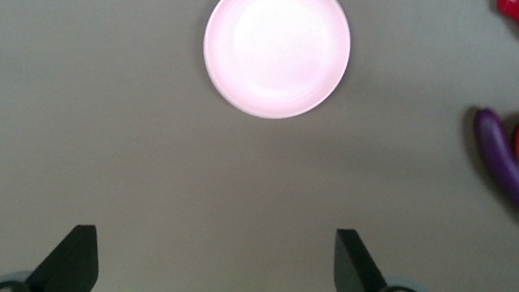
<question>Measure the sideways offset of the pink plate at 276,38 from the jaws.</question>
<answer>right: 58 millimeters</answer>
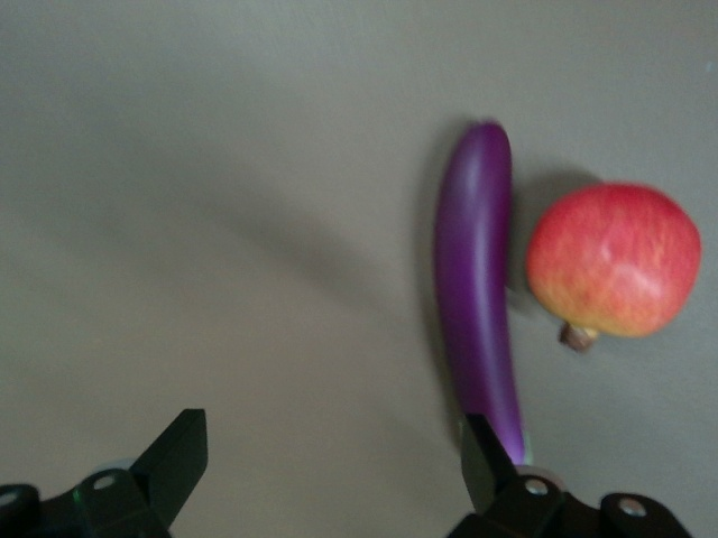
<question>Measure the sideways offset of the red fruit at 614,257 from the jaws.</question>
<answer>right: 121 millimeters</answer>
